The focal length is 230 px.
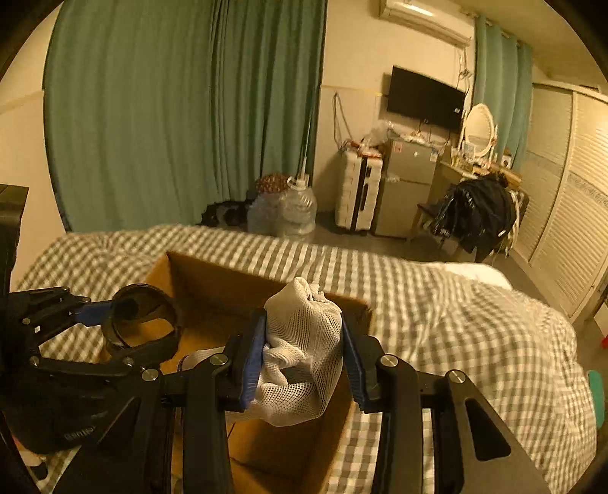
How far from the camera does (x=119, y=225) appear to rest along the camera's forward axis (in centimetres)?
87.2

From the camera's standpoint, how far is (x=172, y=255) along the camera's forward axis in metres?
0.218

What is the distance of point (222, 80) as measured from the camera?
59.27 inches

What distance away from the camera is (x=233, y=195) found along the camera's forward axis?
7.051ft

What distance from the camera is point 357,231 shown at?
73.82 inches

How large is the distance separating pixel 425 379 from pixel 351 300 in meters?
0.117

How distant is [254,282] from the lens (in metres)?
0.204

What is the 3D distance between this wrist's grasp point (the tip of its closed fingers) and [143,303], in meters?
0.130

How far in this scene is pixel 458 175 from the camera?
1.445m

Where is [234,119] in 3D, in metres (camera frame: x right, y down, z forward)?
(-0.595, -1.186, 1.757)

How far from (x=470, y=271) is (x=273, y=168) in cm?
194.2

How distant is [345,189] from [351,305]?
60.60 inches

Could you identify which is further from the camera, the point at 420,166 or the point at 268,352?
the point at 420,166

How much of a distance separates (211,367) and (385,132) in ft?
6.685

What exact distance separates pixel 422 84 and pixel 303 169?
134.2 centimetres

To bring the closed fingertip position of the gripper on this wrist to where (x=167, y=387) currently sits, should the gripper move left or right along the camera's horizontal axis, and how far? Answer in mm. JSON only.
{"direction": "left", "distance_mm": 47}

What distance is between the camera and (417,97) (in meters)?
1.454

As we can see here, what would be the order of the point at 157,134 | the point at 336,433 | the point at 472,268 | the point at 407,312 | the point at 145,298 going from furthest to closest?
the point at 157,134, the point at 472,268, the point at 407,312, the point at 145,298, the point at 336,433

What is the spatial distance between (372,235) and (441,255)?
1.945 feet

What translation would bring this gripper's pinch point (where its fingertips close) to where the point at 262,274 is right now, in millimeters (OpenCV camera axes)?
(-63, -6, 228)

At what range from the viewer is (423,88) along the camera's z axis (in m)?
1.393

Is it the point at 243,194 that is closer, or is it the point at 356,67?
the point at 356,67

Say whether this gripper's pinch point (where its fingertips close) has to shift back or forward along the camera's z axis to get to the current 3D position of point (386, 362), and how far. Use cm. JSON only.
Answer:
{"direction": "back", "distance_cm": 5.6}

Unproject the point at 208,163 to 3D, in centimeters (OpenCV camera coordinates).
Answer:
(-82.6, -80.0, 184.8)

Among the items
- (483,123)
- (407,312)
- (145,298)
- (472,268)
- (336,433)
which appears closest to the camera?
(336,433)

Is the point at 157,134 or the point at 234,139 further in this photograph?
the point at 234,139

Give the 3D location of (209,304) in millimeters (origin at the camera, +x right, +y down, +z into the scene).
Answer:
(-116, 63, 271)
